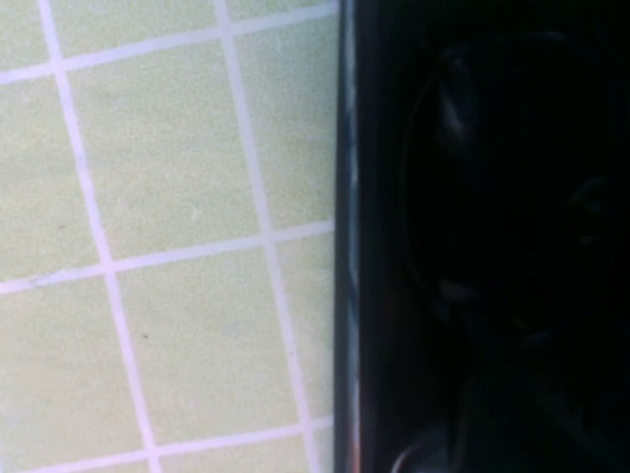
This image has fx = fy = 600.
- the surface at <57, 196> depth value (centimeters): 14.2
- the surface at <118, 58> depth (centimeters): 13.7
- the surface at <117, 243> depth value (centimeters): 14.3
- est. distance the surface at <118, 58> to the surface at <45, 302> (centimeters): 6.1
- range to the surface at <292, 286> (centimeters): 14.4
- depth reading for the surface at <45, 302> (centimeters): 14.6
